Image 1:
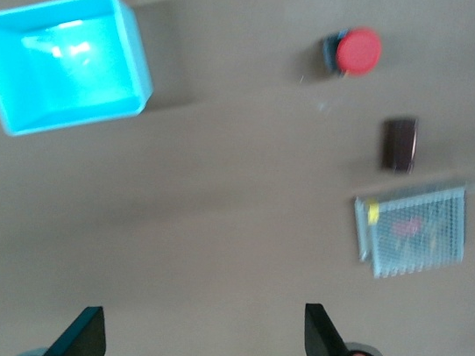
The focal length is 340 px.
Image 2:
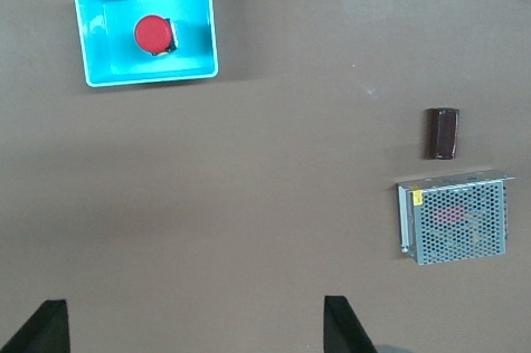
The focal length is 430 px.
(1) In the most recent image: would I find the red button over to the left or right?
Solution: Left.
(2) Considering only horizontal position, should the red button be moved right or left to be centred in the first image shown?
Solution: Left.
